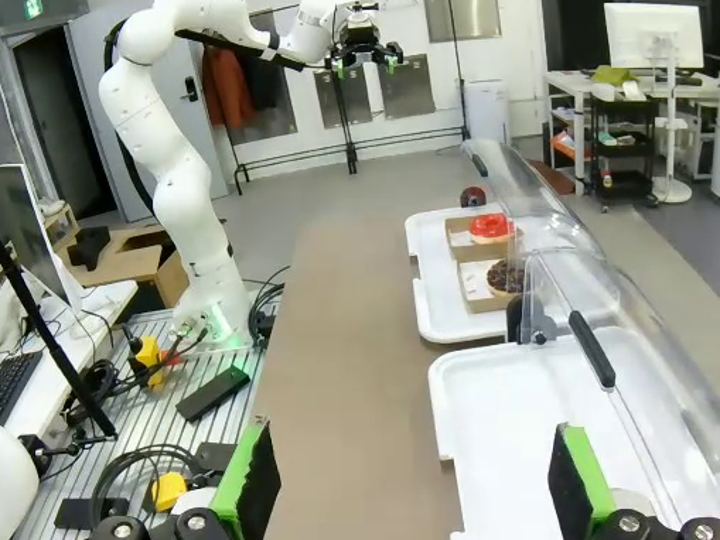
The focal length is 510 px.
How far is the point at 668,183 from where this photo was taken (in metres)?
2.94

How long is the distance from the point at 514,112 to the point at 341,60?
3.81 meters

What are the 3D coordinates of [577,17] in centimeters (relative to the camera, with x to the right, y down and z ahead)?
(188.1, -227.9, 387.4)

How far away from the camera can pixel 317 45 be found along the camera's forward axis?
40.35 inches

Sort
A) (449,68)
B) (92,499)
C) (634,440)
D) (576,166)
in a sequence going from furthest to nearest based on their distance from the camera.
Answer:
(449,68) > (576,166) > (92,499) > (634,440)

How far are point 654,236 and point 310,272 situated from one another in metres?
2.36

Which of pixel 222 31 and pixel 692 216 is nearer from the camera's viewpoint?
pixel 222 31

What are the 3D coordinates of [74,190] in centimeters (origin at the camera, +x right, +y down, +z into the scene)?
(-291.4, -85.8, 463.4)

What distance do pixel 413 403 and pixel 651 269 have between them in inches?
86.35

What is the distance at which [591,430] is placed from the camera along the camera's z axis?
53.2cm

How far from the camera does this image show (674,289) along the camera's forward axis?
7.009 ft

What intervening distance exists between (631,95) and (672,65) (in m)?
0.41

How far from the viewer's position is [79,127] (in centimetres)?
464.8

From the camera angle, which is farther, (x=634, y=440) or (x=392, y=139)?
(x=392, y=139)

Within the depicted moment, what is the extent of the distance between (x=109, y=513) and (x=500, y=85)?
4.16 m

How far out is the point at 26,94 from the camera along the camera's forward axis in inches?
149.37

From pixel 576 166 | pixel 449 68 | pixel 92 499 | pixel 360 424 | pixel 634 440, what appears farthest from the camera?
pixel 449 68

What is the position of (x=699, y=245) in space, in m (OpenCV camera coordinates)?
(1.934, -0.178, 2.480)

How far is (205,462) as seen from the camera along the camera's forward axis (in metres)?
0.79

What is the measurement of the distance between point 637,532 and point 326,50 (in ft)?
3.59

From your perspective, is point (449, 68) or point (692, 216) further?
point (449, 68)

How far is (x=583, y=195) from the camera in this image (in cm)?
322.8

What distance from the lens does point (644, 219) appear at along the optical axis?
2.80 m
